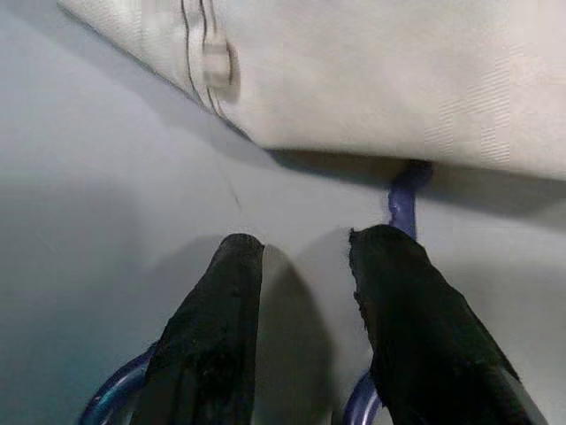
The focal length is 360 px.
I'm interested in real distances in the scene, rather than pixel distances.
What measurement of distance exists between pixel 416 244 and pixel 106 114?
0.344ft

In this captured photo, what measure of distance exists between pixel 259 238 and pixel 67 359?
0.059 meters

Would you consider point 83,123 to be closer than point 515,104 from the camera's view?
No

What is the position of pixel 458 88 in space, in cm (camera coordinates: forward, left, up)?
(7.7, -3.8, 2.5)

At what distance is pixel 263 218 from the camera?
0.357ft

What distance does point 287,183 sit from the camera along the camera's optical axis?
0.120m

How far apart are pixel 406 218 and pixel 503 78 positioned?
54mm

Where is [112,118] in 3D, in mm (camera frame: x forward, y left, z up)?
(114, 54, 28)

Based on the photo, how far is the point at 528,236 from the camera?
0.111 meters

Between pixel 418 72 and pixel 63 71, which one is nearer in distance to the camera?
pixel 418 72

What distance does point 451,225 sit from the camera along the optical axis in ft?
0.345

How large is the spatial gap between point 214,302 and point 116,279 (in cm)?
4.3

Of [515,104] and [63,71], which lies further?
[63,71]

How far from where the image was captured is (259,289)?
9.6 cm

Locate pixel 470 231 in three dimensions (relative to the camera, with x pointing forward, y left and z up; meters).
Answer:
(0.106, -0.056, -0.007)

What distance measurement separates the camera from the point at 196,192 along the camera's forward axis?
4.31 inches

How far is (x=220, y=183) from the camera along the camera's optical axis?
115 millimetres

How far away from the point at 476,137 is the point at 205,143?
0.074 m

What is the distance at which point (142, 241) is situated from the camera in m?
0.106

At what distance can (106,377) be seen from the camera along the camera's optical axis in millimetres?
89
